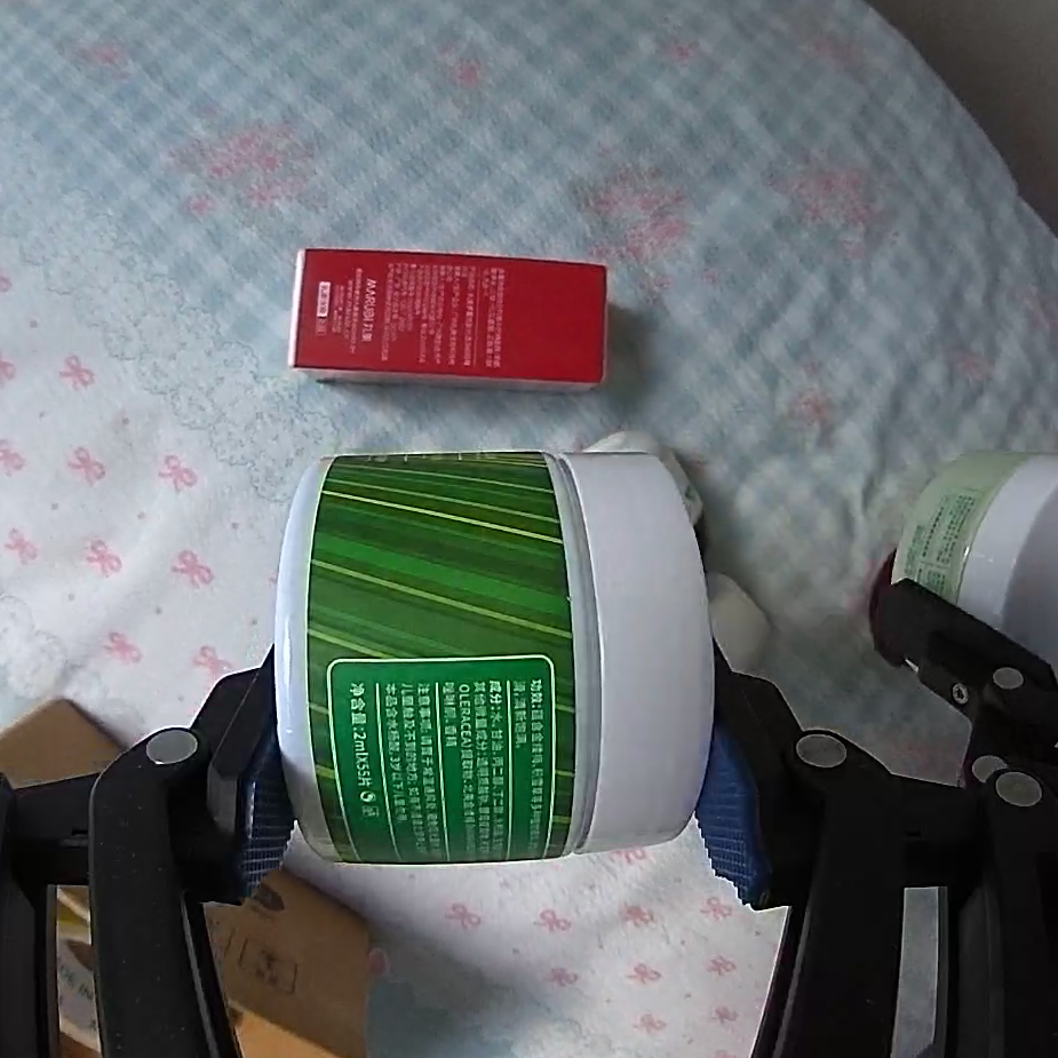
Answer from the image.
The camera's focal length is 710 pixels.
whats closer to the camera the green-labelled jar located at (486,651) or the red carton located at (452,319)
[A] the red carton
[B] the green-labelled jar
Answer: [B]
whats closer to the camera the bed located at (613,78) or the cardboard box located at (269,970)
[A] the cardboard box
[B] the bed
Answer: [A]
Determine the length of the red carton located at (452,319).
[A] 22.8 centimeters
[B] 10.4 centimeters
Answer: [B]
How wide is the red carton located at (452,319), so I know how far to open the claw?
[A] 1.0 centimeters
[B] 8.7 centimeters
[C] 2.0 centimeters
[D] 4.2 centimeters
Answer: [D]
